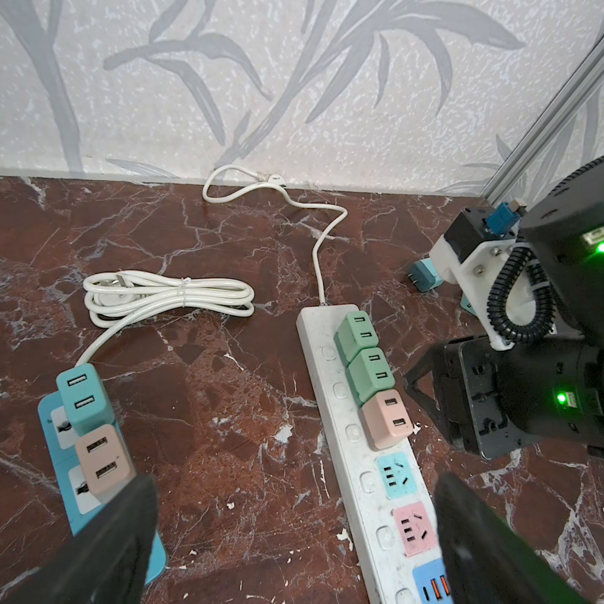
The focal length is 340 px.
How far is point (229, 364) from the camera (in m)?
0.378
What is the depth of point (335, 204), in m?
0.590
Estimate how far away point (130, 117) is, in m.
0.466
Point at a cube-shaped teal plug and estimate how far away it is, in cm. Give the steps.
Pixel: (356, 336)
Opposite edges: (337, 345), (373, 327)
Size in pixels = sqrt((373 - 337)^2 + (345 - 327)^2) = 40 px
Physical size: about 4.5 cm
Distance from the camera = focal length * physical size / size in pixels = 340 * 4.5 / 40 = 38.2 cm
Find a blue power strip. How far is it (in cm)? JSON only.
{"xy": [64, 460], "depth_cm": 26.6}
